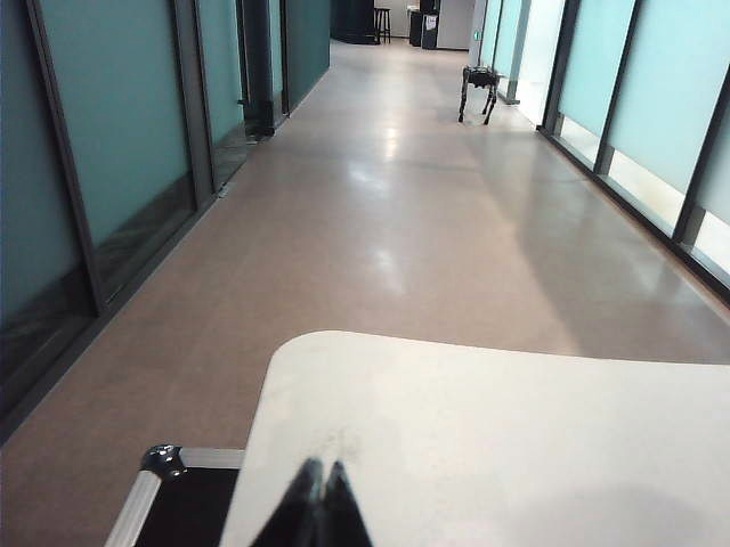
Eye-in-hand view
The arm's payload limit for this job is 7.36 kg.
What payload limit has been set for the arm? The arm's payload limit is 7.36 kg.
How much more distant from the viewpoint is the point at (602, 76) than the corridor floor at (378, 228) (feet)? 1.9 feet
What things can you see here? I can see a white tabletop, dark gripper tips, part of a black case with metal edging, a corridor floor, frosted glass panels, a black legged robot and a stool in the distance.
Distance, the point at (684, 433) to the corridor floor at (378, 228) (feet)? 6.5 feet
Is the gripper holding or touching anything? The gripper doesn't appear to be holding anything; its dark tips are in front of the white surface.
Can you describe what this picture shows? A robot's camera looks over a white tabletop down a long, shiny-floored corridor with frosted glass panels on both sides and a black four-legged robot standing further along on the right.
